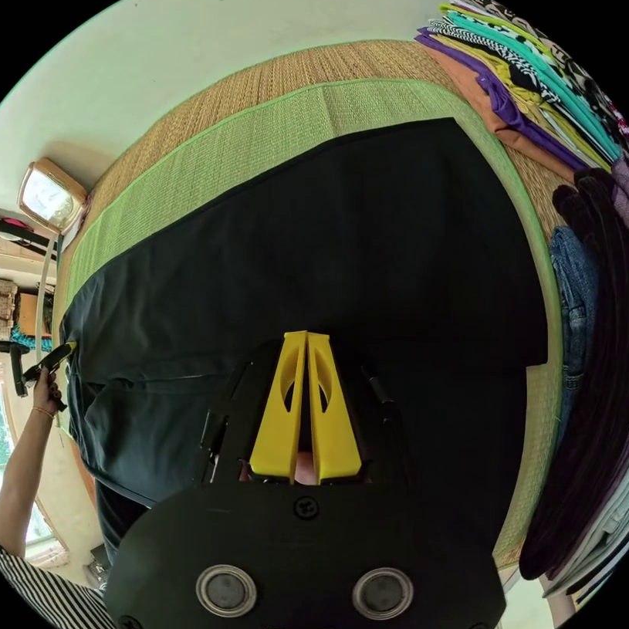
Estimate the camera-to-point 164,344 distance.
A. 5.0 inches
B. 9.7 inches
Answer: B
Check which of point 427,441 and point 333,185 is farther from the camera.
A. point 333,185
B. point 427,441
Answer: A
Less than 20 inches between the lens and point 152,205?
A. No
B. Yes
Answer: B
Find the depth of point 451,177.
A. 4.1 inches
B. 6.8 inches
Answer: B
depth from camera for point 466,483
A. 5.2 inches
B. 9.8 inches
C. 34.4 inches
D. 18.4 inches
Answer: A
